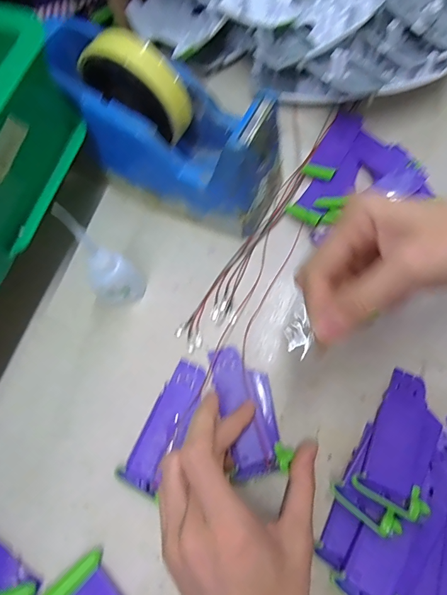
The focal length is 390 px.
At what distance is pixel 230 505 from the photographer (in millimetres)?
203

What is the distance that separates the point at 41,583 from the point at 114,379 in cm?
12.9

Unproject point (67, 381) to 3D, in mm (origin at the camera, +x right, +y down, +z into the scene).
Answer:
(-113, 61, 283)

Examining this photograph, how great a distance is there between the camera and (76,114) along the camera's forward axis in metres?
0.27

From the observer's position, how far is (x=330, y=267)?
0.694 feet

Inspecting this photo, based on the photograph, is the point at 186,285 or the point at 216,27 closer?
the point at 186,285

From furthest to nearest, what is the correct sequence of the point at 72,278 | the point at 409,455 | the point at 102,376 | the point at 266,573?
the point at 72,278 → the point at 102,376 → the point at 409,455 → the point at 266,573

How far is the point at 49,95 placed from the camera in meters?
0.25

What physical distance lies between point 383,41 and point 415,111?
6.9 centimetres

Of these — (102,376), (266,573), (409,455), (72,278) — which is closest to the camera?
(266,573)

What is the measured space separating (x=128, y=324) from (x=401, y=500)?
217mm

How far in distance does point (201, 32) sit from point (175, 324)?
273 millimetres

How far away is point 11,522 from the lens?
25.4cm

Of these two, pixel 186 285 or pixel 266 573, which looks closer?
pixel 266 573

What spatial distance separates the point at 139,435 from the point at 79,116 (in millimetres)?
228

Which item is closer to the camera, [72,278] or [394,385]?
[394,385]

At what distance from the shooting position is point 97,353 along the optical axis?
0.29 m

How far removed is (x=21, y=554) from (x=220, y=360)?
0.577 feet

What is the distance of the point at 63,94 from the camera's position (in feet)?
0.86

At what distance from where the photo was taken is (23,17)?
0.21m

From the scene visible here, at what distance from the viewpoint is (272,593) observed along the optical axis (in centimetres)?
19.5

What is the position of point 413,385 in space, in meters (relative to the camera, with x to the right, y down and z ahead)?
(0.133, 0.062, 0.273)

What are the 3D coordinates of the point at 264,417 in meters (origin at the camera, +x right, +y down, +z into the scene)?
(0.028, 0.083, 0.270)
